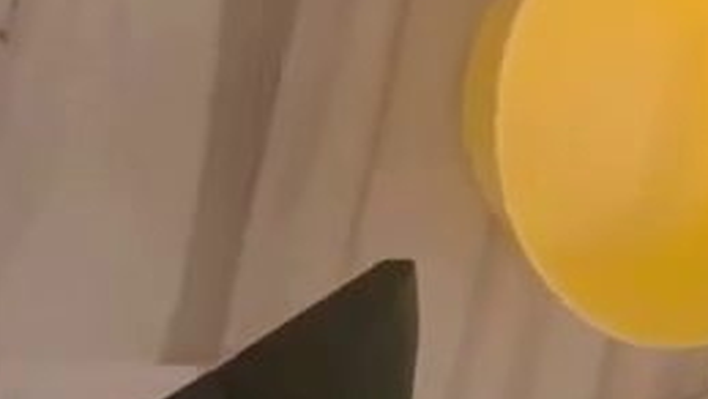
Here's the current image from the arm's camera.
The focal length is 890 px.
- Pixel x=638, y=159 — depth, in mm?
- About 252 mm from the camera.
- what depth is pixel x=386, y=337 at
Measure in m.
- It's 0.088 m away.
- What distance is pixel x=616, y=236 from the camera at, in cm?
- Roughly 25.3 cm.
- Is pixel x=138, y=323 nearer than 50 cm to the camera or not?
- Yes.
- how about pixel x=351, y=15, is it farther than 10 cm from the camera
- Yes.
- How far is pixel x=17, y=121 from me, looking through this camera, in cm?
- It's roughly 20.5 cm from the lens.
